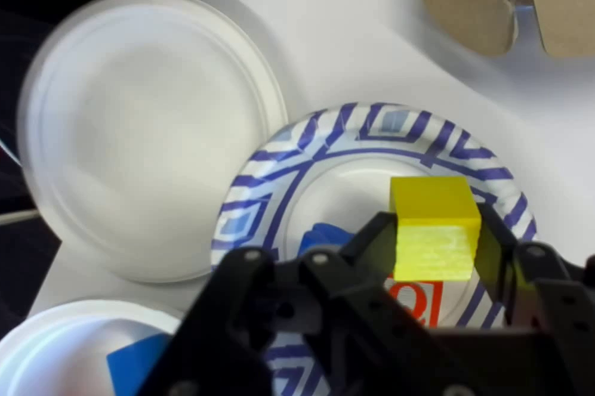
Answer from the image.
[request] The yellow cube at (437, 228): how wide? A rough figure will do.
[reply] 3 centimeters
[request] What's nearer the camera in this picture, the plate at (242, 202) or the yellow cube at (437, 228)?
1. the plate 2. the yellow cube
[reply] 2. the yellow cube
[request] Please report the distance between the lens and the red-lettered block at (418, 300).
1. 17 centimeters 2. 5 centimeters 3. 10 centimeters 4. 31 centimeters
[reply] 3. 10 centimeters
